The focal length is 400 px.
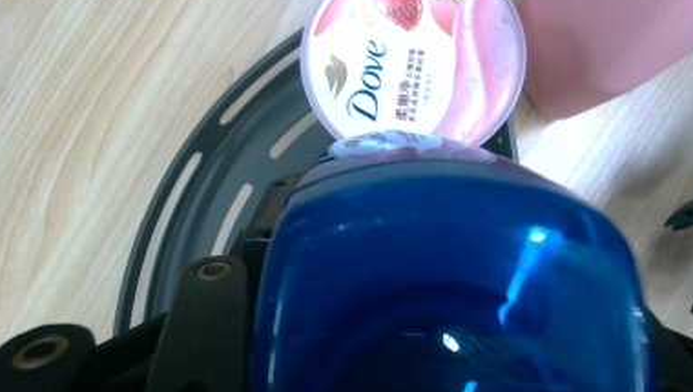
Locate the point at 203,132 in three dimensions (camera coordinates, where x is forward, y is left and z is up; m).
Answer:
(0.212, 0.077, 0.035)

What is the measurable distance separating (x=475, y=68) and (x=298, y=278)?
0.138 meters

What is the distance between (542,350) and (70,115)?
0.295 m

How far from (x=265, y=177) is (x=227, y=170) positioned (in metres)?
0.024

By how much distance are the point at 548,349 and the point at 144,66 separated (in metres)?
0.271

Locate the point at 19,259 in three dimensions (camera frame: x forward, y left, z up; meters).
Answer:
(0.253, 0.213, -0.042)

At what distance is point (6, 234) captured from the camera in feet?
0.834

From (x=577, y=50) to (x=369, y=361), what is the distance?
16.4 centimetres

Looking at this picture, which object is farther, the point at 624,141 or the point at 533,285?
the point at 624,141

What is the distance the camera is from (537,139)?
0.236 m

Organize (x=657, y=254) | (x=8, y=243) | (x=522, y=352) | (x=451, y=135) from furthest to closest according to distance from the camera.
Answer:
(x=8, y=243), (x=657, y=254), (x=451, y=135), (x=522, y=352)

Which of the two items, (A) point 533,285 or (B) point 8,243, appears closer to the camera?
(A) point 533,285

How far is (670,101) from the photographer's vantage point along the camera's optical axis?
0.232m

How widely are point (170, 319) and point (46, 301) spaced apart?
0.824 feet

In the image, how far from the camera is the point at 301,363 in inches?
2.48

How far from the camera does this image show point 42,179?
0.254 m

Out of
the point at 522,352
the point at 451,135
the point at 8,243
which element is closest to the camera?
the point at 522,352

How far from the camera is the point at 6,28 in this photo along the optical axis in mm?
258

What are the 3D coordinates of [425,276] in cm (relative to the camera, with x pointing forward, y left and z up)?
(6.4, -1.3, -1.3)

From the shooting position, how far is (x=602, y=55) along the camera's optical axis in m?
0.160

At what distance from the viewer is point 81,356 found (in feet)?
0.199

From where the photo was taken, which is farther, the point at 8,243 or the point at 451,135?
the point at 8,243

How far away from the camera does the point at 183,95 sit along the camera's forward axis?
250 millimetres
